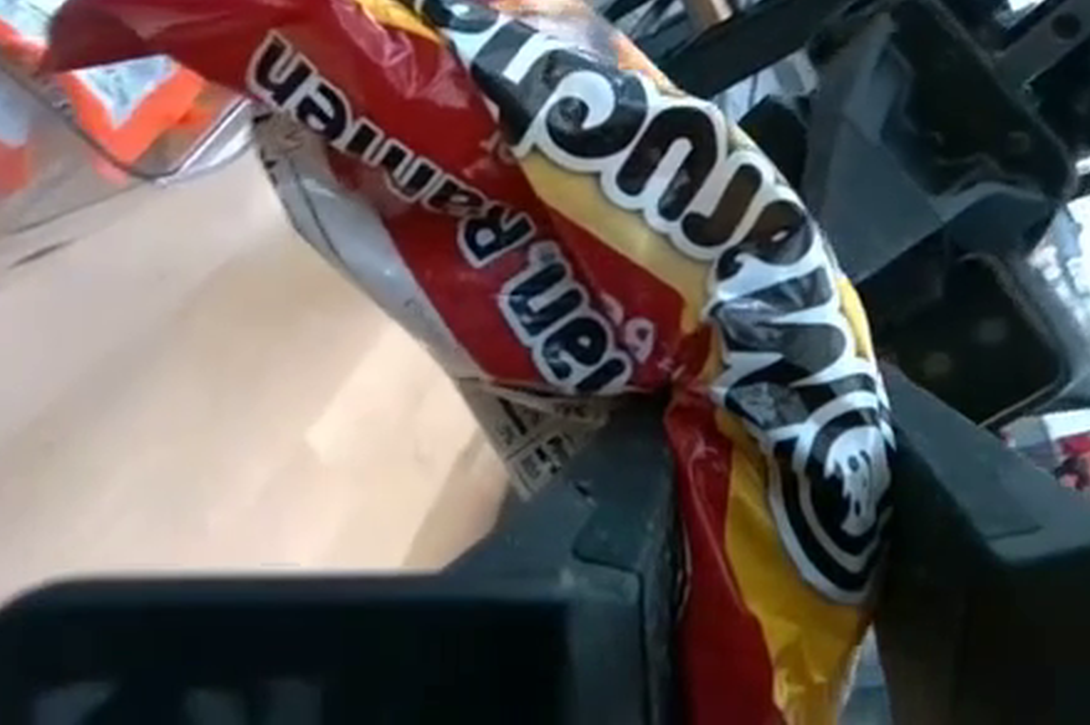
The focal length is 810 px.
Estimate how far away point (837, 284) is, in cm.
8.8
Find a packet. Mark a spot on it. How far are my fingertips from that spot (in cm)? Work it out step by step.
Where the fingertips would meet: at (733, 410), depth ≈ 10.9 cm
Packet: at (540, 199), depth ≈ 9.1 cm
Forward = object depth − fingertip depth = 9.1 − 10.9 = -1.8 cm
Right of the fingertips ≈ -2.3 cm
Down from the fingertips ≈ -2.7 cm
Total distance = √(forward² + right² + down²) = √((-1.8)² + (-2.3)² + (-2.7)²) = 4.0 cm
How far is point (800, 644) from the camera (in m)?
0.079
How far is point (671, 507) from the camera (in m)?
0.076
